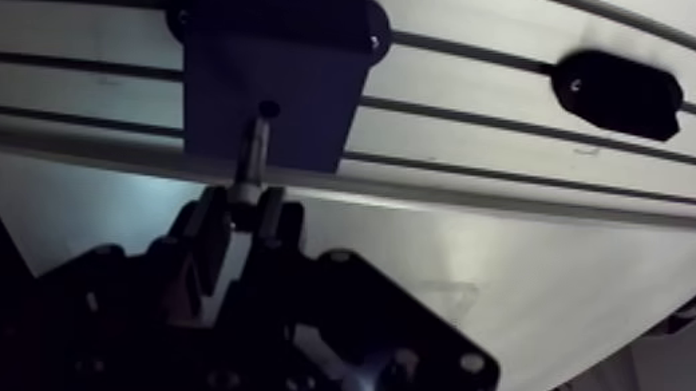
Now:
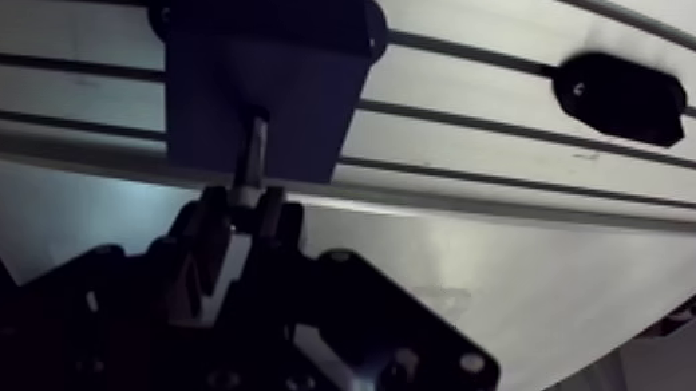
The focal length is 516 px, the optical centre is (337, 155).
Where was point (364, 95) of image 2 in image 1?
[367, 93]
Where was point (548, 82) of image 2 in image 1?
[546, 79]
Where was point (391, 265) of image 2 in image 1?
[400, 259]
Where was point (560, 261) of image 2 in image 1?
[564, 256]
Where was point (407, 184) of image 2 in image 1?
[414, 178]
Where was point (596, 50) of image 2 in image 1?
[592, 48]
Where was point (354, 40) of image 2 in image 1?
[355, 40]
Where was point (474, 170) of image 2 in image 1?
[478, 165]
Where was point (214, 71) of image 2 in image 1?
[230, 68]
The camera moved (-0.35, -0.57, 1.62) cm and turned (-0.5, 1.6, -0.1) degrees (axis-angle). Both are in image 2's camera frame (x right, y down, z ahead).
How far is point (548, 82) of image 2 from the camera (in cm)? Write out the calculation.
In image 1: (546, 79)
Lens distortion: too large to triangulate
Depth by eye ≈ 28.0 cm
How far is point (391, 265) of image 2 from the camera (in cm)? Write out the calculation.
In image 1: (400, 259)
Lens distortion: small
With the camera's turn undone = (400, 259) rotated by (0.5, -1.6, 0.1) degrees = (385, 254)
Shift in y = 254 - 265 = -11 px
Pixels from centre = 254 - 155 = 99 px
Depth = (focal length * move down - pixels from centre * move ahead) / shift = (516 * (-0.57) - 99 * 1.62) / (-11) = (-294.12 - 160.38) / (-11) = -454.5 / (-11) = 41.3 cm
